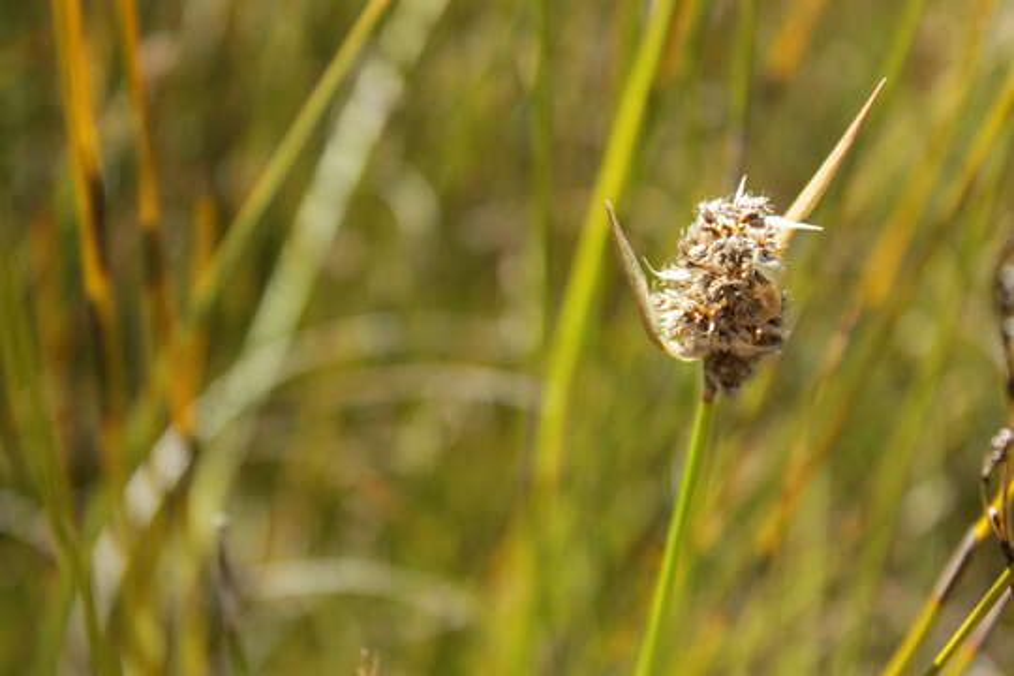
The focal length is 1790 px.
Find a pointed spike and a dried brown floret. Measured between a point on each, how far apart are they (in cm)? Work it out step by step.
Pointed spike: at (830, 164), depth: about 17.4 cm
Dried brown floret: at (725, 288), depth: about 17.5 cm
Difference across the image: about 1.6 cm
Depth difference = 17.5 - 17.4 = 0.1 cm
Straight-line distance = sqrt(difference across the image^2 + depth difference^2) = sqrt(1.6^2 + 0.1^2) = 1.6 cm
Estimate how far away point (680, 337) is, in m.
0.179
